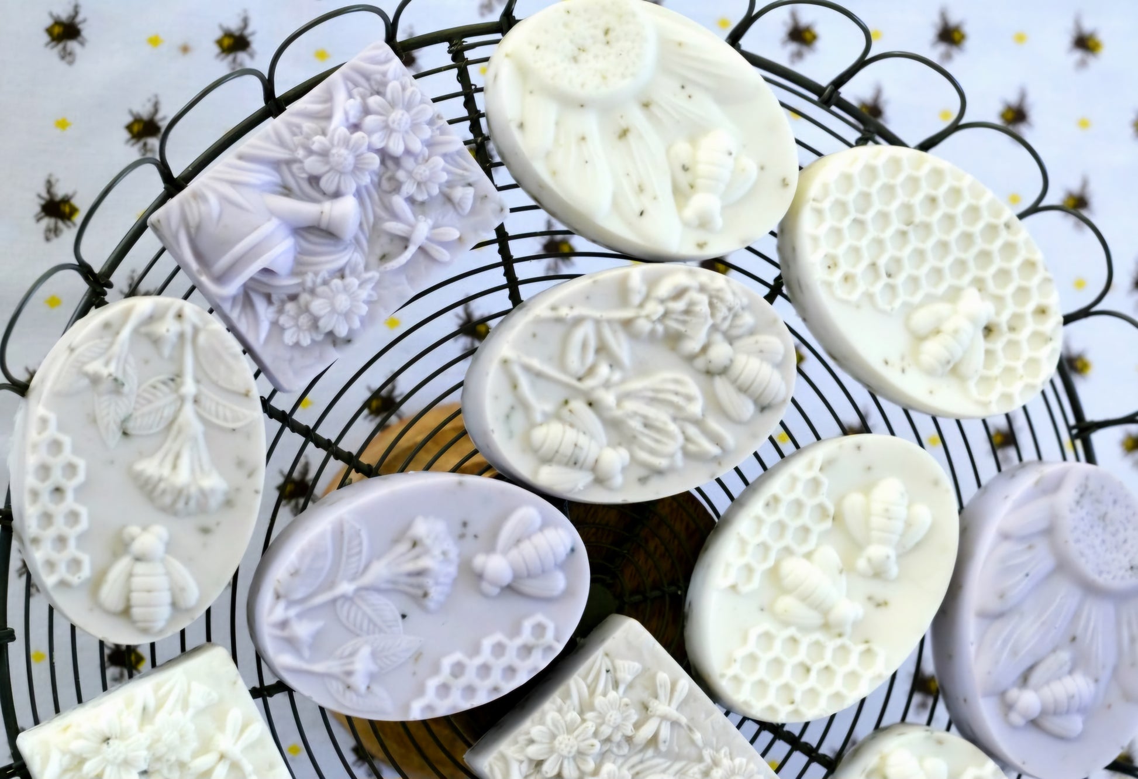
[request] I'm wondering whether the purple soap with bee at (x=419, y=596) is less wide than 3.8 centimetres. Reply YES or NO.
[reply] NO
